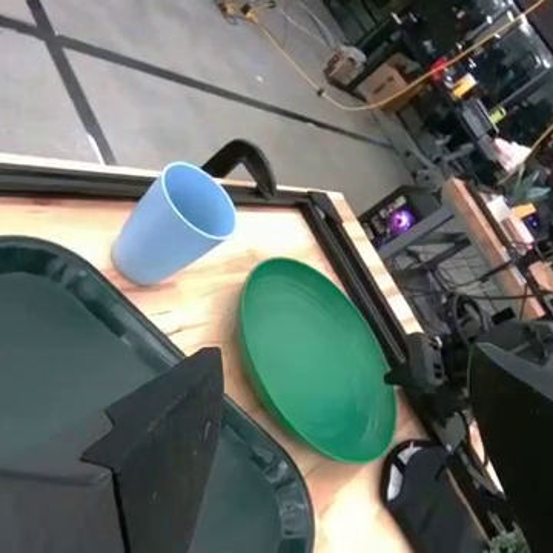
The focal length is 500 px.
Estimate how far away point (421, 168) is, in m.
5.07
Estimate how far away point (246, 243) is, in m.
0.64
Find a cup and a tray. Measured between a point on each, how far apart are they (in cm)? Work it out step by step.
Cup: at (180, 221), depth ≈ 39.9 cm
Tray: at (3, 340), depth ≈ 34.6 cm
Offset across the image ≈ 14.3 cm
Depth offset = 39.9 - 34.6 = 5.3 cm
Total distance = √(offset across the image² + depth offset²) = √(14.3² + 5.3²) = 15.3 cm
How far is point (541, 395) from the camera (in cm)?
7.9
